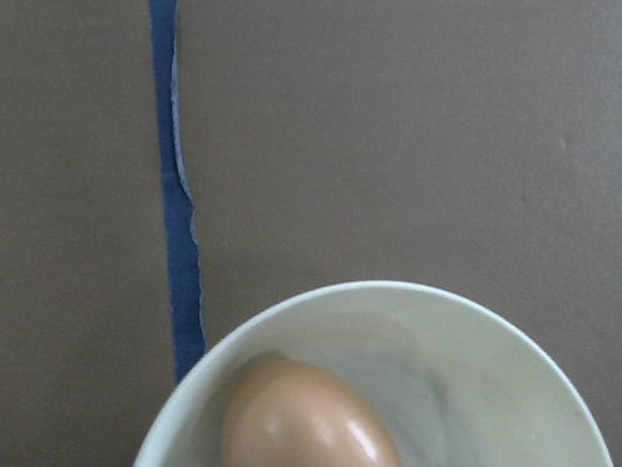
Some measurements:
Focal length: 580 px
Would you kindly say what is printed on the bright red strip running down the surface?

The strip is actually blue, and no printing is visible on it.

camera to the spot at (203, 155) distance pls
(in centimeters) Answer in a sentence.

The depth of the spot at (203, 155) is 19.9 cm.

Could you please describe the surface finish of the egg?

The egg looks smooth and slightly shiny, with bright highlights on it.

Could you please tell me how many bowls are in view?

Just one bowl.

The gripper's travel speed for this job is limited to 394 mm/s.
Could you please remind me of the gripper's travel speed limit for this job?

394 mm/s.

